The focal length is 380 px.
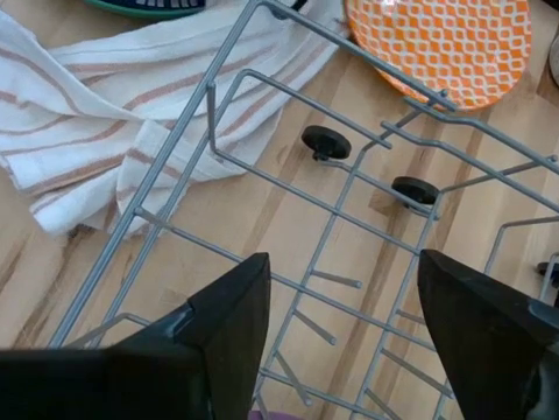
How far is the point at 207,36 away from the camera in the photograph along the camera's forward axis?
11.29 inches

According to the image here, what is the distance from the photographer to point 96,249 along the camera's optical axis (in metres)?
0.31

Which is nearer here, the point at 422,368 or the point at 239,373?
the point at 239,373

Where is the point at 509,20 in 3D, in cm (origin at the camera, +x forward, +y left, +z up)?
(40.1, -25.8, 21.2)

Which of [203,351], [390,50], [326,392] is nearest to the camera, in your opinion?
[203,351]

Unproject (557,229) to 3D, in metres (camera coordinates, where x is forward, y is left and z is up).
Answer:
(0.383, -0.300, -0.021)

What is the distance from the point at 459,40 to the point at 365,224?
23.1cm

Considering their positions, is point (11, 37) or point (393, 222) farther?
point (393, 222)

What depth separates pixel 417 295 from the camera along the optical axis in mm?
351

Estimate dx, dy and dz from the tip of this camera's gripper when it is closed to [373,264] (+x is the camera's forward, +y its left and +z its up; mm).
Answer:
(238, -69, -32)

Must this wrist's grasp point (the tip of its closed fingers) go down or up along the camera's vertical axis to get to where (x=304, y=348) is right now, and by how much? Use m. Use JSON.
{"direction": "down", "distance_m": 0.101}

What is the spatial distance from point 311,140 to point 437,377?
0.25m

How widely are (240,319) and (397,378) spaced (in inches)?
12.35

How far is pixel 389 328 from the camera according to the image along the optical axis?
1.108 ft

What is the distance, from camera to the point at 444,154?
37.3 cm

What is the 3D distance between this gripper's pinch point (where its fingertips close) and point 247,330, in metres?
0.04

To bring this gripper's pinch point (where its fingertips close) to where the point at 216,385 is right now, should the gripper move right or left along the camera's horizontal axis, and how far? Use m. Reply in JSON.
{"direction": "left", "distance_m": 0.030}

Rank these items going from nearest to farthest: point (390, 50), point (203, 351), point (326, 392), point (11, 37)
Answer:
point (203, 351)
point (11, 37)
point (326, 392)
point (390, 50)

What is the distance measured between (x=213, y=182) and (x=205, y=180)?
25 mm

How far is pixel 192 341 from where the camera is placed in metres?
0.06

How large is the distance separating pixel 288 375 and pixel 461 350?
269mm

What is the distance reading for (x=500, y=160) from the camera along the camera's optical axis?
15.10 inches

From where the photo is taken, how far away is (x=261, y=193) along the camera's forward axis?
339mm

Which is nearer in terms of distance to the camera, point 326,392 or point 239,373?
point 239,373

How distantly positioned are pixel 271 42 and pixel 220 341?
292 millimetres

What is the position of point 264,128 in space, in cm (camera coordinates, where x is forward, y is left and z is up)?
(33.3, 1.2, 7.1)

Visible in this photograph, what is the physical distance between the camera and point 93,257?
0.31m
